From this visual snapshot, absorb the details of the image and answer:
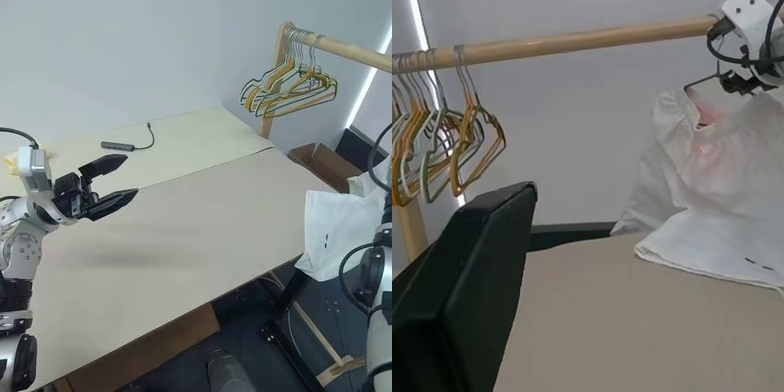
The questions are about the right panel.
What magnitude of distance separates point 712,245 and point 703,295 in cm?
11.8

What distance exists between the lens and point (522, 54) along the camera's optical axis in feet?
2.061

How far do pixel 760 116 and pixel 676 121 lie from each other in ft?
0.444

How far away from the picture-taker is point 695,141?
25.39 inches

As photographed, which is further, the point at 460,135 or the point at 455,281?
the point at 460,135

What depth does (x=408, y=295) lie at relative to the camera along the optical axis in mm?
67

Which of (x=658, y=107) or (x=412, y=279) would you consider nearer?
(x=412, y=279)

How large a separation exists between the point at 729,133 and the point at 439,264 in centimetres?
59.4

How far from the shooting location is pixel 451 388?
0.072 meters

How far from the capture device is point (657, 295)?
49.9 cm

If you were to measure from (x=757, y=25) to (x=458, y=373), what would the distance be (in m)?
0.472

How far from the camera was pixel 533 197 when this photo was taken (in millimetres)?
104

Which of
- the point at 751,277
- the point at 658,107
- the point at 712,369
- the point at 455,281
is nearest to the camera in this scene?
the point at 455,281

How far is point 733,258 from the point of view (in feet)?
1.774

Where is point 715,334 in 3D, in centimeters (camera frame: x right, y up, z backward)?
(12.4, -13.5, -40.7)

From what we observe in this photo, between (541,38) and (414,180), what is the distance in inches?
10.36

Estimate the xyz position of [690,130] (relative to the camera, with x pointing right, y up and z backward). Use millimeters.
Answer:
(159, 102, -648)

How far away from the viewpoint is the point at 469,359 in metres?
0.071

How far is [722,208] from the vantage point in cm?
62.4

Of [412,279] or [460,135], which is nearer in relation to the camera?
[412,279]

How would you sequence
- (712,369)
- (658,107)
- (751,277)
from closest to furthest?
(712,369) → (751,277) → (658,107)

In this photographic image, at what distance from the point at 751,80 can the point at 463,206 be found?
0.488 meters

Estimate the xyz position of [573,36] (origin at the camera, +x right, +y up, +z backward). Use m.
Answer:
(-0.020, 0.231, -0.611)
